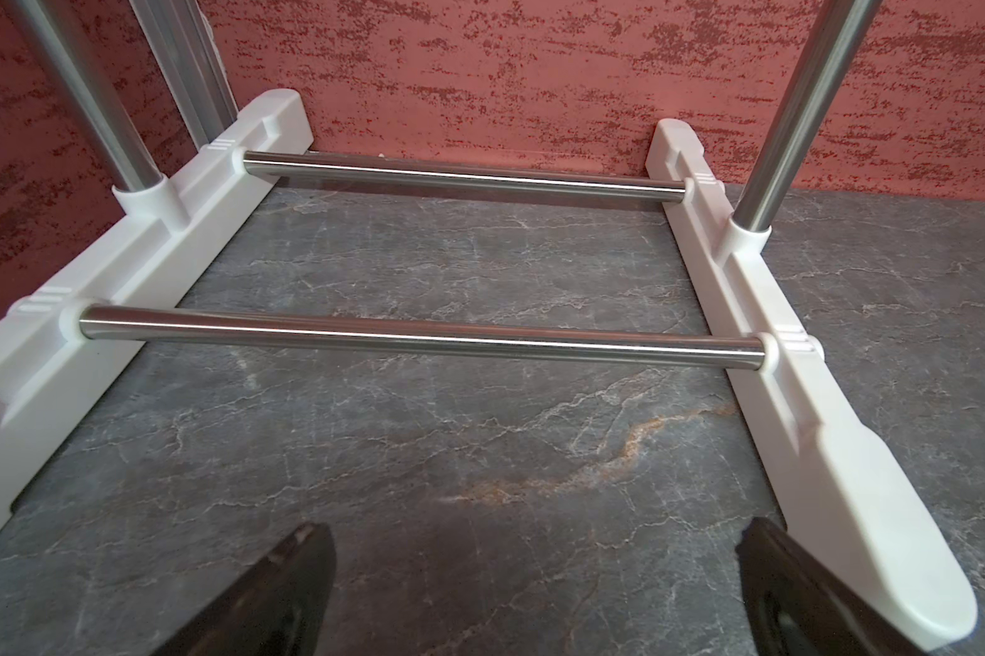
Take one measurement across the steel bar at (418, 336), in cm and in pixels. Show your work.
Real size ~ 33.5 cm
Endpoints: (79, 321), (763, 352)
Apparent size = sqrt((763 - 79)**2 + (352 - 321)**2) = 685 px
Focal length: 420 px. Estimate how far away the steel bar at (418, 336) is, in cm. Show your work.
Distance from the camera = focal length * real size / apparent size = 420 * 33.5 / 685 = 20.5 cm
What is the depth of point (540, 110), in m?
0.411
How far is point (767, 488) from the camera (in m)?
0.209
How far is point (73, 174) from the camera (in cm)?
28.8
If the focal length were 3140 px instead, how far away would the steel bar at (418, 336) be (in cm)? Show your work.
Distance from the camera = focal length * real size / apparent size = 3140 * 33.5 / 685 = 153.6 cm
